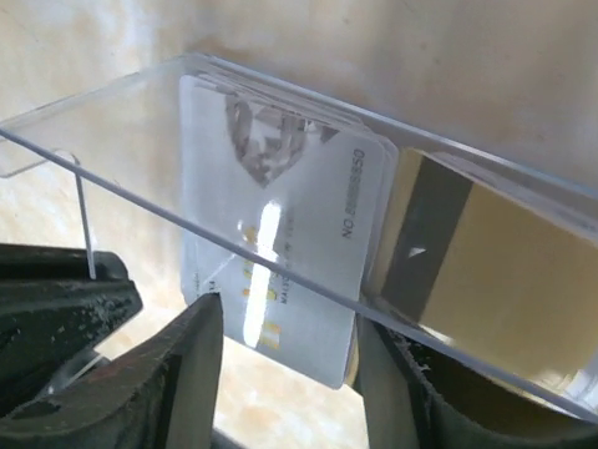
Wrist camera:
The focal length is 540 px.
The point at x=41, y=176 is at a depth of 218 millimetres.
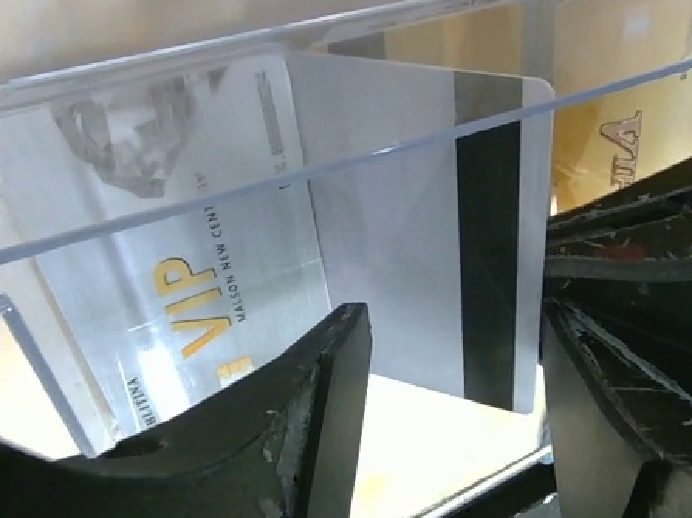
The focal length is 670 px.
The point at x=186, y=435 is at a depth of 82 millimetres.
